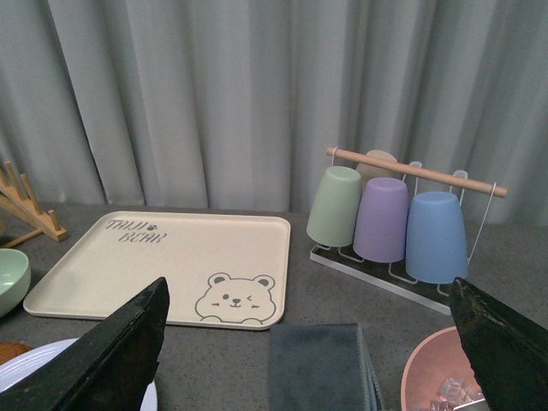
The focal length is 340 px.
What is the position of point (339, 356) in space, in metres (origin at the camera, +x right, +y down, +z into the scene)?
(0.077, 0.175, 0.405)

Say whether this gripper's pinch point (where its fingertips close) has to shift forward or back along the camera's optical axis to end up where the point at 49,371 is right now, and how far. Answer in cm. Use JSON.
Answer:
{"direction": "back", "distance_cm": 3.7}

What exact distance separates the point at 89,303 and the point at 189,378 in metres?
0.210

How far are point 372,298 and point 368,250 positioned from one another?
3.00 inches

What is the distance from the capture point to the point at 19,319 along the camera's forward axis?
471mm

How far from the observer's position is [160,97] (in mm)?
601

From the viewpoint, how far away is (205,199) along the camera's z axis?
733mm

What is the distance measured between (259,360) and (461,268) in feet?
0.922

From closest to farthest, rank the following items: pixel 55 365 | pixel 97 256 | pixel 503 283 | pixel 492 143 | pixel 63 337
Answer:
pixel 55 365 < pixel 63 337 < pixel 503 283 < pixel 97 256 < pixel 492 143

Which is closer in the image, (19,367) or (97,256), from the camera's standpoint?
(19,367)

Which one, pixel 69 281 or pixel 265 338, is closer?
pixel 265 338

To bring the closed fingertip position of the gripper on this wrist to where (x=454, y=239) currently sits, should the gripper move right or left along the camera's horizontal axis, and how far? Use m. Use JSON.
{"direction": "right", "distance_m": 0.217}

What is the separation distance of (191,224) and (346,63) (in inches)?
16.26

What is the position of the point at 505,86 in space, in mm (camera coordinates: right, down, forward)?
(409, -218, 597)

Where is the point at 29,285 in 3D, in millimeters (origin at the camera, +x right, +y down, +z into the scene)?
(-387, 119, 533)

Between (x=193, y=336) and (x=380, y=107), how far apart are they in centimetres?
50.0

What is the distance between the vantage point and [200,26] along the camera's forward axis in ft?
1.835

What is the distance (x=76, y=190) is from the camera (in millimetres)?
740

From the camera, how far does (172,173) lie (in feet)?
2.281

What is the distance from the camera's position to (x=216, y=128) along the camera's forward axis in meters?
0.644

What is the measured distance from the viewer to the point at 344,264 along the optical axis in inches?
21.80

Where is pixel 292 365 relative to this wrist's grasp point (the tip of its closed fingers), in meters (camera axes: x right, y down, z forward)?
(0.013, 0.160, 0.299)

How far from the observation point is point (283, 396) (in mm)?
368

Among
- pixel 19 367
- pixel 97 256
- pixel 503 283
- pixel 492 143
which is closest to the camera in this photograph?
pixel 19 367

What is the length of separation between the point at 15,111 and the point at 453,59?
2.648ft

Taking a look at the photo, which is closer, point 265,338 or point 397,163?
point 265,338

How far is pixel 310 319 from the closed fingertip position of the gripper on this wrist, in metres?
0.390
